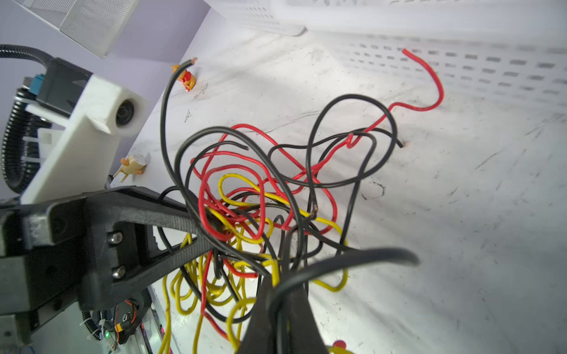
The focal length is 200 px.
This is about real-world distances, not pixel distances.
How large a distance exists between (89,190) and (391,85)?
280mm

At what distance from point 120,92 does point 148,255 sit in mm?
107

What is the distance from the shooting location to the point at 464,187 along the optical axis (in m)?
0.153

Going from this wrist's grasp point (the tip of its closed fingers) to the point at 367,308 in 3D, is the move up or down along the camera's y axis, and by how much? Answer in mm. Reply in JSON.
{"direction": "down", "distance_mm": 53}

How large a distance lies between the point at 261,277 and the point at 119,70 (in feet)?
1.885

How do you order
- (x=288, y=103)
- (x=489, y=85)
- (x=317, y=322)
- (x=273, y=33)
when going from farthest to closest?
(x=273, y=33) > (x=288, y=103) > (x=317, y=322) > (x=489, y=85)

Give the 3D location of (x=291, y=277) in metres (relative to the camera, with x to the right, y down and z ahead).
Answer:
(0.004, 0.038, 0.076)

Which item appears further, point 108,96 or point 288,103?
point 288,103

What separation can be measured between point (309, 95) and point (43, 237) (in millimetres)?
255

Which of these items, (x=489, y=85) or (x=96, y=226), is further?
(x=489, y=85)

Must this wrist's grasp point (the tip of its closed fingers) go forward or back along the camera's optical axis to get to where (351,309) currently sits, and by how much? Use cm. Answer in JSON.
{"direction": "forward", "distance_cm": 7.1}

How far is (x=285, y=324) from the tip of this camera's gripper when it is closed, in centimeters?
3.0

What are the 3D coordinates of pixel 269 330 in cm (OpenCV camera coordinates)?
(-0.3, 4.8, 6.4)

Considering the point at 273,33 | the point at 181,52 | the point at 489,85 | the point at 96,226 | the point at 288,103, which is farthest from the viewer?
the point at 181,52

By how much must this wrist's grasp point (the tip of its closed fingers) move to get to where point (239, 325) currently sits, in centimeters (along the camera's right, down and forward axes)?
(-3.9, 9.3, 10.3)

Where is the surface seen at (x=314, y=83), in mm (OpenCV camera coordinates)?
(45, -107, 260)

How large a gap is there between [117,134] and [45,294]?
92mm

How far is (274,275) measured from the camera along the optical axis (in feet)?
0.275

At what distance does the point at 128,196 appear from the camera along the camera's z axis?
133mm

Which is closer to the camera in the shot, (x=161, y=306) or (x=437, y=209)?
(x=437, y=209)

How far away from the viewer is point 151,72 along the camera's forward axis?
521 mm

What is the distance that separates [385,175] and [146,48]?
0.605 m

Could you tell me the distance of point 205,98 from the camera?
0.390 meters

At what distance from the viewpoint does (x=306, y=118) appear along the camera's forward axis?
0.250m

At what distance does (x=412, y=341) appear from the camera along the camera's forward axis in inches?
5.57

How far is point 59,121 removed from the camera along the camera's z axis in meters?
0.121

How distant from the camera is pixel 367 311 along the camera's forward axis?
160mm
